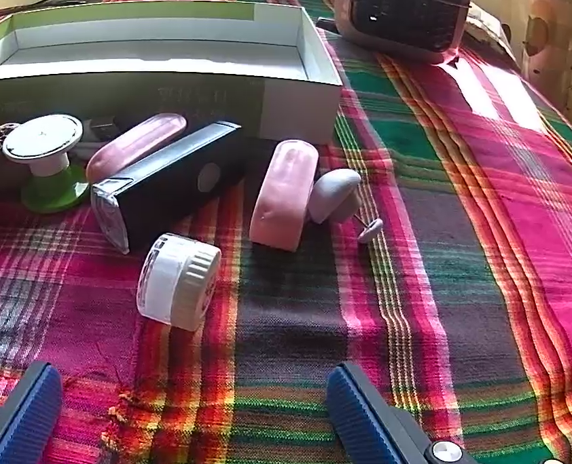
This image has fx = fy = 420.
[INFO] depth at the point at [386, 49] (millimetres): 341
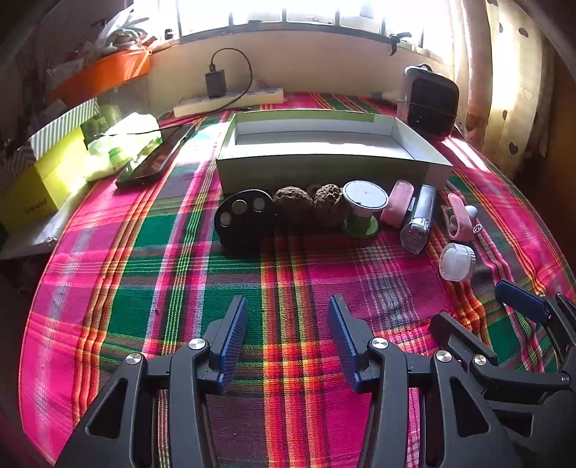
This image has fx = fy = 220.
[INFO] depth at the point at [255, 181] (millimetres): 186
